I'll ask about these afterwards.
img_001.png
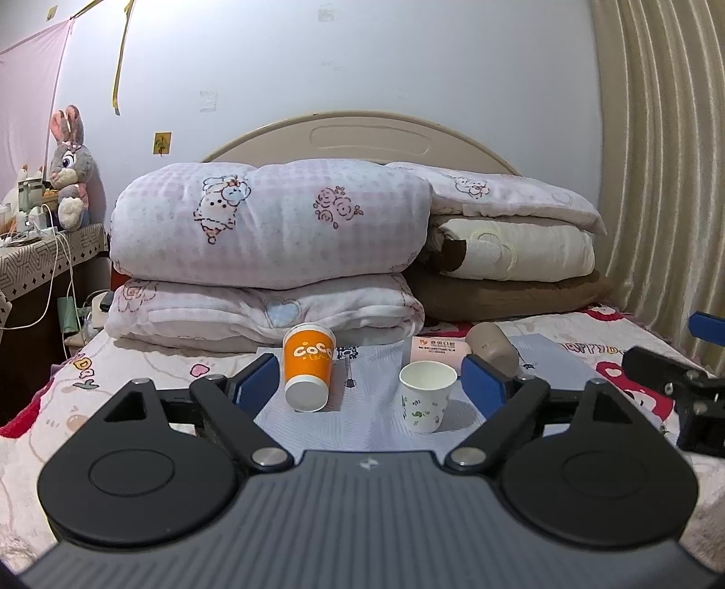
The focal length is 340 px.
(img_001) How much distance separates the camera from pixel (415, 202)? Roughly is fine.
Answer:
61 cm.
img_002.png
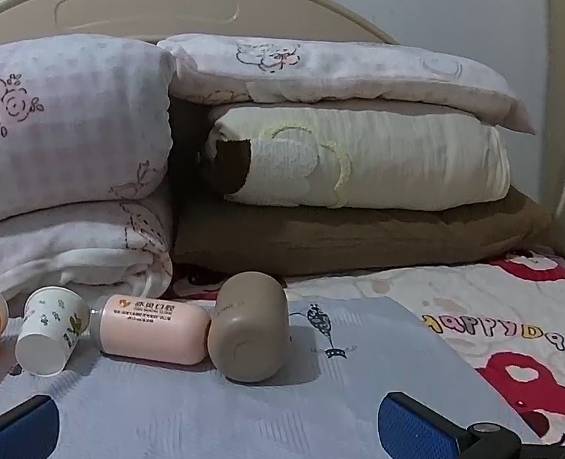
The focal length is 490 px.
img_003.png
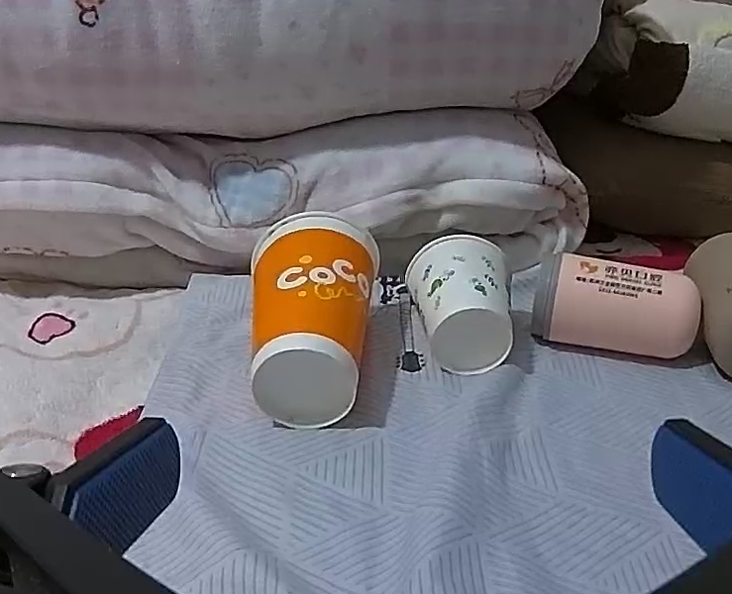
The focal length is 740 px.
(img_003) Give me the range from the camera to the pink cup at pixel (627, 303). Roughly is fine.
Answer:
46 cm.
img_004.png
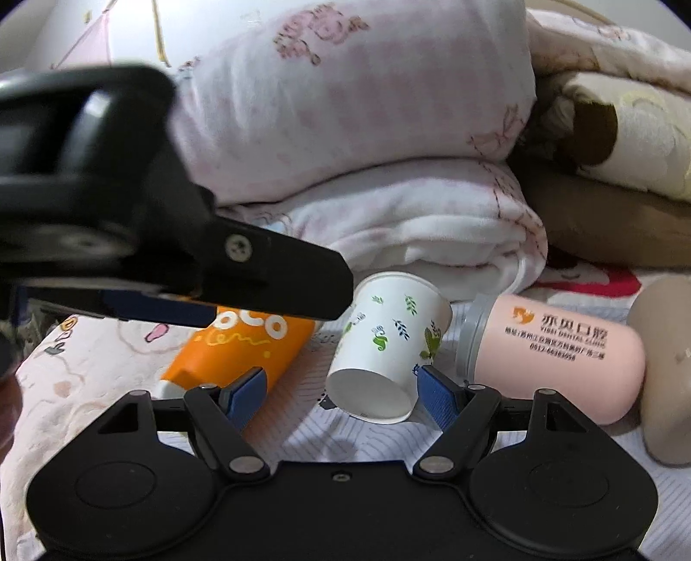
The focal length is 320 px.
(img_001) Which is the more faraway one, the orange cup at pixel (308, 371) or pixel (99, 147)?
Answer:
Pixel (99, 147).
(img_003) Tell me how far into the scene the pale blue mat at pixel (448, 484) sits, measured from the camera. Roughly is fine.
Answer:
37 cm.
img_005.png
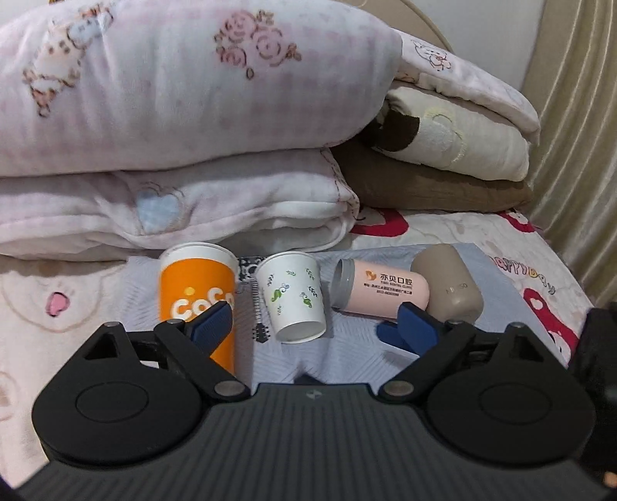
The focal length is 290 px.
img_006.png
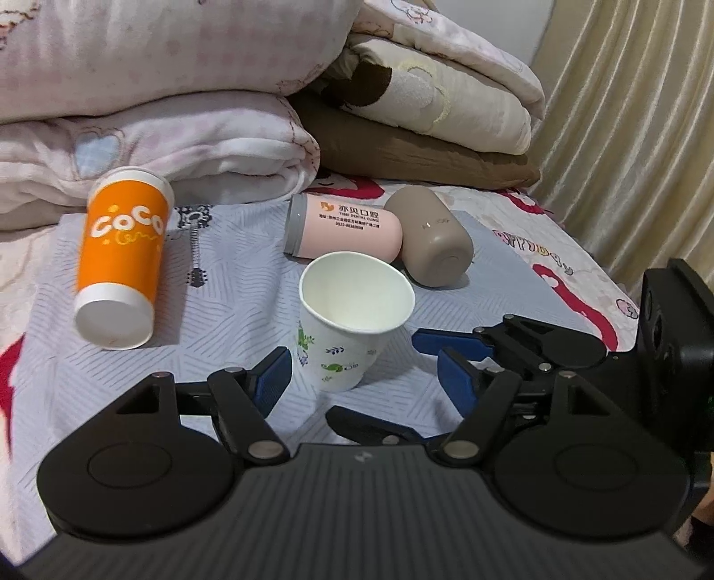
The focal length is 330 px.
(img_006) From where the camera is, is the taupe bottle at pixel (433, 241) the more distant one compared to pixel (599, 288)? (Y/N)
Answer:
N.
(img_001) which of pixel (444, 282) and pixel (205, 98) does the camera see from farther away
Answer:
Pixel (205, 98).
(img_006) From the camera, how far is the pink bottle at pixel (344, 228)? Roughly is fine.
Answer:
30 cm.
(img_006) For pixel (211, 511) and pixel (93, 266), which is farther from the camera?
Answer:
Pixel (93, 266).
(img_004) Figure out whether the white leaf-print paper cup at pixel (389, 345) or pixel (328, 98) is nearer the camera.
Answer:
The white leaf-print paper cup at pixel (389, 345).
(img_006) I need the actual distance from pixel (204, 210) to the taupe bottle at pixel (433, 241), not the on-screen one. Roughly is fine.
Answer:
24 cm.
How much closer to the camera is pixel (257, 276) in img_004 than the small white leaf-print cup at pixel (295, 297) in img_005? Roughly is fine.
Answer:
20 cm.
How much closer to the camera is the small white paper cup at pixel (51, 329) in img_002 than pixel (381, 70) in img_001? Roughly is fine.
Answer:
62 cm.
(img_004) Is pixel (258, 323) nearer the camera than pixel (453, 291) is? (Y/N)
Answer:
Y.
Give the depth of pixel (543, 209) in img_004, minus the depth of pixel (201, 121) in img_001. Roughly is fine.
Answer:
-72 cm.
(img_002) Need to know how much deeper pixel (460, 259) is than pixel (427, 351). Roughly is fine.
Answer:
27 cm.
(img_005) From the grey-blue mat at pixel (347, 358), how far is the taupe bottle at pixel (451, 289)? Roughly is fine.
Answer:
15 cm.
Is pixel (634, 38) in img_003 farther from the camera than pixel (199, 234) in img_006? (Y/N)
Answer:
Y.
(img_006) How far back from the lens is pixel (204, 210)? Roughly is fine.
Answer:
32 cm.
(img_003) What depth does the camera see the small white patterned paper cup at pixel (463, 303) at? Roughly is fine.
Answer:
45 cm.
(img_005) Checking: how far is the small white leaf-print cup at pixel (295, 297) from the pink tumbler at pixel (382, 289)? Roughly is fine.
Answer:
10 cm.
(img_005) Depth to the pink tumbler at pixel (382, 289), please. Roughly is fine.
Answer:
30 cm.
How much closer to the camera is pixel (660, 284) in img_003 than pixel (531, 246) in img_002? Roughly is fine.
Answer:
36 cm.
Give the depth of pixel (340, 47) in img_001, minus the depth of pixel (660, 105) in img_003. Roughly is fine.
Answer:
35 cm.
